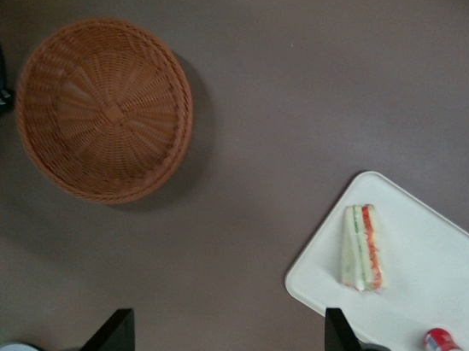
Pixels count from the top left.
<question>What's the z-distance of the cream tray at [444, 285] from the camera, in cm?</question>
<answer>Depth: 57.4 cm.</answer>
<question>Am I right that the round reddish-brown wicker basket at [103, 109] is wider than 51 cm? Return a boolean.</question>
<answer>false</answer>
<question>I'd like the distance from the camera to the round reddish-brown wicker basket at [103, 109]. Give it in cm.</question>
<answer>Roughly 56.1 cm.</answer>
